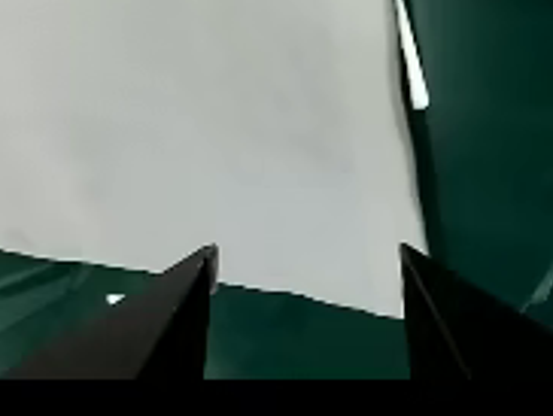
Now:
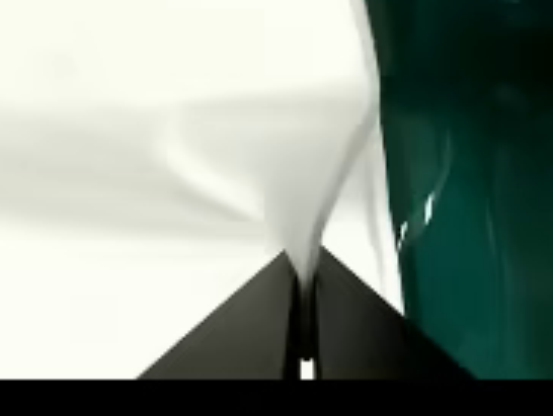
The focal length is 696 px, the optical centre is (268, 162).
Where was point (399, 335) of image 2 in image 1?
on the gripper
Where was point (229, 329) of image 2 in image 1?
on the gripper
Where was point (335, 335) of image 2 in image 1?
on the gripper
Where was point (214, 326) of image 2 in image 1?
on the gripper
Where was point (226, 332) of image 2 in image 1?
on the gripper
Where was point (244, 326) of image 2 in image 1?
on the gripper
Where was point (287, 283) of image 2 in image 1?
on the gripper
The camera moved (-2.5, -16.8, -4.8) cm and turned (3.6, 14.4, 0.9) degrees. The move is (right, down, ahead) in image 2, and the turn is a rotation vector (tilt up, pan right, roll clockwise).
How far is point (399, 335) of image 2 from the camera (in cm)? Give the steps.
In image 1: it moves with the camera, so can't triangulate
Depth by eye ≈ 11.6 cm
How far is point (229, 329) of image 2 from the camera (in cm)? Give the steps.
In image 1: it moves with the camera, so can't triangulate
Depth by eye ≈ 12.0 cm
